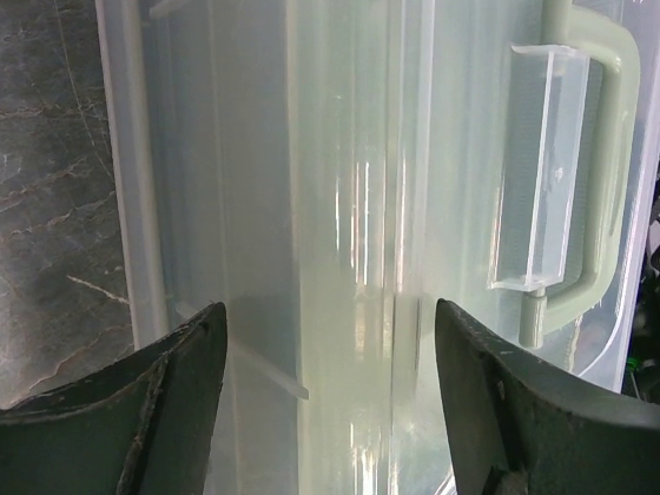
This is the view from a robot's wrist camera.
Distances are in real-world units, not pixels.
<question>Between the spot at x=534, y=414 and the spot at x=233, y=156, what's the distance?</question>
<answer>10.8 centimeters</answer>
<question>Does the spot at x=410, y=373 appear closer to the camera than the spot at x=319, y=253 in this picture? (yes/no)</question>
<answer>no</answer>
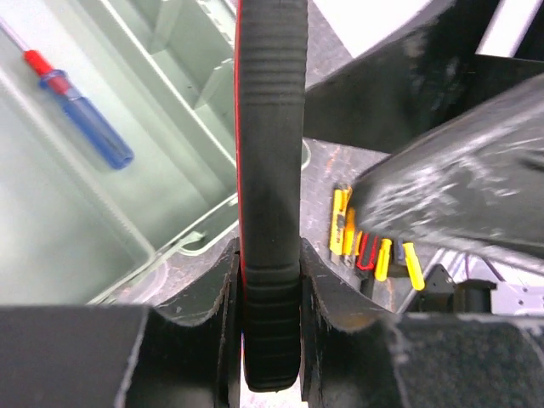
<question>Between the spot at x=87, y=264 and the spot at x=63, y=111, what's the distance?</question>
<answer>15.1 centimeters</answer>
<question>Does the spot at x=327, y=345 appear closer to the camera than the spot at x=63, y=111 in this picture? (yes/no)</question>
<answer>yes</answer>
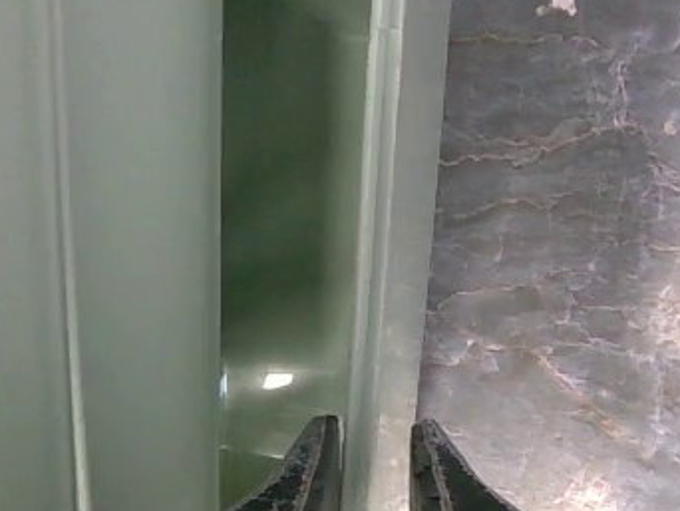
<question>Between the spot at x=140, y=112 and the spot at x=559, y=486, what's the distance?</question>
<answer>16.8 centimeters</answer>
